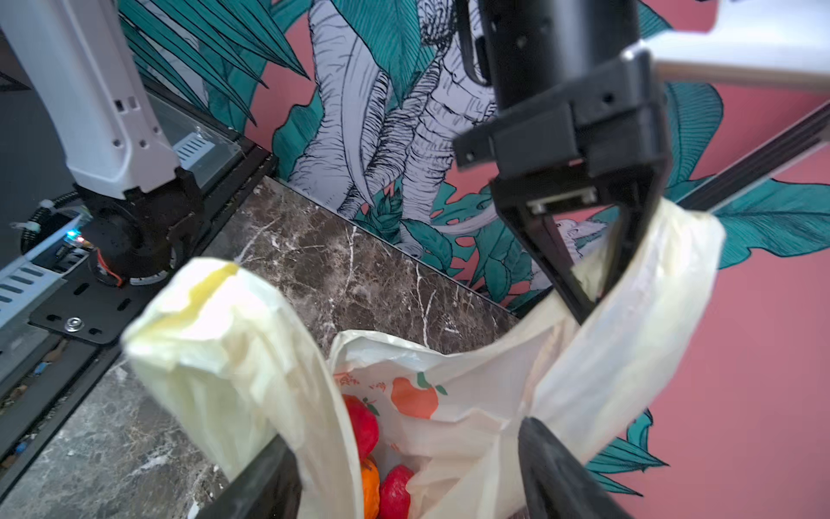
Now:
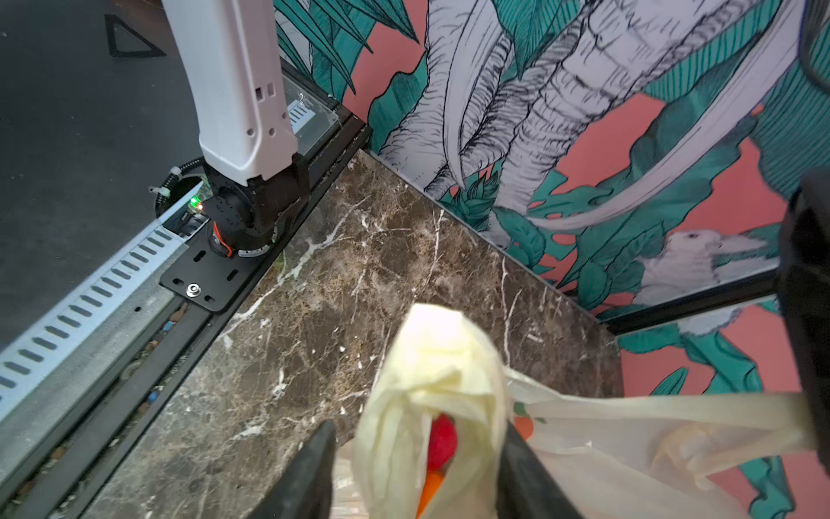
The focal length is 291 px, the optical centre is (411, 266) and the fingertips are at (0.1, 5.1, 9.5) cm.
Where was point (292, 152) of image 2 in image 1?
[174, 165]
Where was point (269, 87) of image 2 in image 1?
[130, 100]
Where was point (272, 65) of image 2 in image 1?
[130, 80]
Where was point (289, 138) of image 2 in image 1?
[166, 151]
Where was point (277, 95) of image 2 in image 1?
[142, 109]
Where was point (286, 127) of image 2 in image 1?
[161, 141]
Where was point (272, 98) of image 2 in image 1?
[137, 111]
